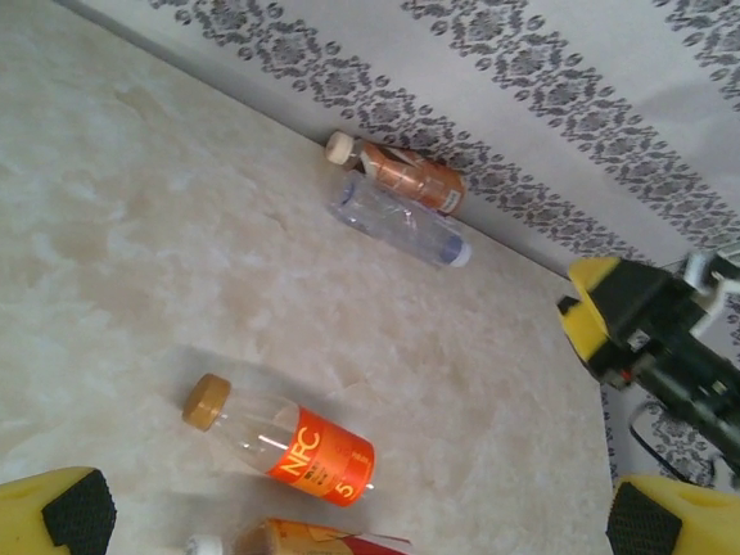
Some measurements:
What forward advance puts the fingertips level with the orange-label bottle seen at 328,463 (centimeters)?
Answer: 22.6 cm
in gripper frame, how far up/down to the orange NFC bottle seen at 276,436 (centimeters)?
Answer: down by 17.5 cm
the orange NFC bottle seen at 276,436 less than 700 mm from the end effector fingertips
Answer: yes
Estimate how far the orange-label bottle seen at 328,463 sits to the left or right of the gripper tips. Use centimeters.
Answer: left by 2.3 cm
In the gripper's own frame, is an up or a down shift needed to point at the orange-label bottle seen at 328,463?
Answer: down
